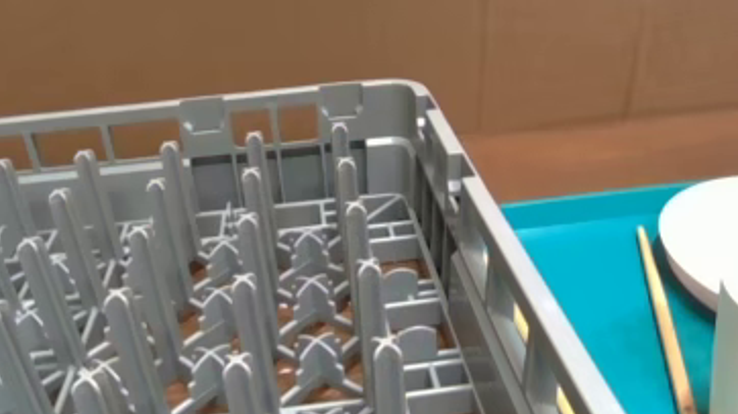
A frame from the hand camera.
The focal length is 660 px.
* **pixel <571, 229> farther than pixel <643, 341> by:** 10.2 centimeters
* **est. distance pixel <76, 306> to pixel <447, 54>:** 36.2 centimeters
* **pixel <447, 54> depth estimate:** 57.5 centimeters
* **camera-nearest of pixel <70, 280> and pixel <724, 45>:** Pixel <70, 280>
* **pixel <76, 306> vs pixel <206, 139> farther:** Pixel <206, 139>
